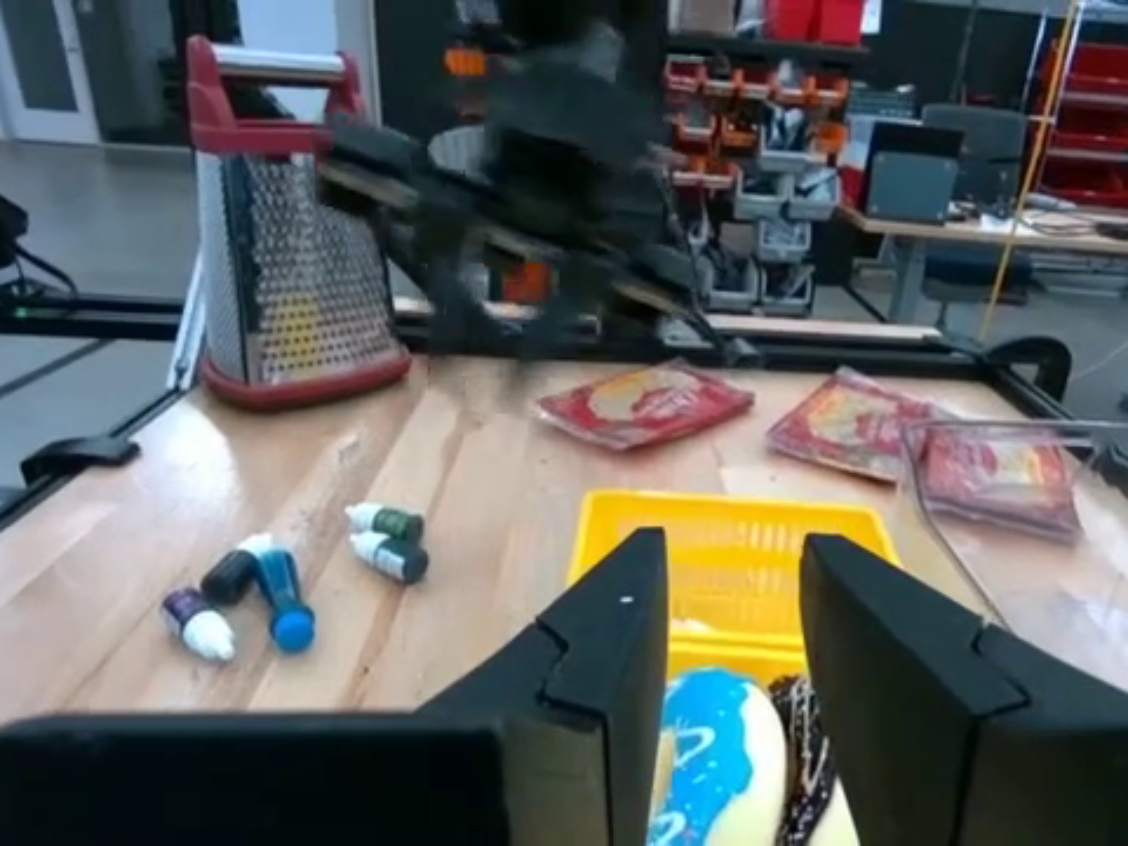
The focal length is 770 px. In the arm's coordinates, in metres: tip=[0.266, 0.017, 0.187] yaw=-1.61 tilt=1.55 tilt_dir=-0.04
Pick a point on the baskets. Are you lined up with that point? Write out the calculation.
Baskets: at (729, 553)
Spot straight below the gripper: below the image
Error right in the image ~ 0.032 m
Error up in the image ~ 0.251 m
Image right, in the arm's axes = (cos(yaw), sin(yaw)) = (cos(-1.61), sin(-1.61)) = (-0.039, -0.999)
Image up, in the arm's axes = (-sin(yaw), cos(yaw)) = (0.999, -0.039)
Move = error right * image right + error up * image up = 0.032 * (-0.039, -0.999) + 0.251 * (0.999, -0.039) = (0.250, -0.042) m
Goal = tip + move = (0.266, 0.017) + (0.250, -0.042) = (0.516, -0.025) m
Distance to move = sqrt(0.250**2 + (-0.042)**2) = 0.254 m
Lined up (within 0.02 m)? 0.254 >= 0.02, so no
